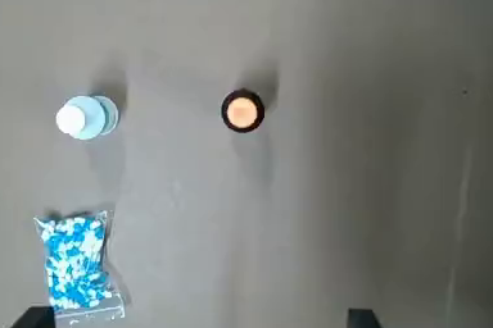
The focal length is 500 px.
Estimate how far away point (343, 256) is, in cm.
59.2
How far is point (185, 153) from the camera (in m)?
0.588
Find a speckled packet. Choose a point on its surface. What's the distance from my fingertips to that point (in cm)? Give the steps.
Where the fingertips would meet: pixel (204, 317), depth: about 15.6 cm
Speckled packet: pixel (84, 292), depth: about 60.8 cm
Forward = object depth - fingertip depth = 60.8 - 15.6 = 45.2 cm
Right of the fingertips: about -17.1 cm
Down from the fingertips: about 11.7 cm
Total distance = sqrt(forward^2 + right^2 + down^2) = sqrt(45.2^2 + (-17.1)^2 + 11.7^2) = 49.7 cm
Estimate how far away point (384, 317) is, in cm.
59.7
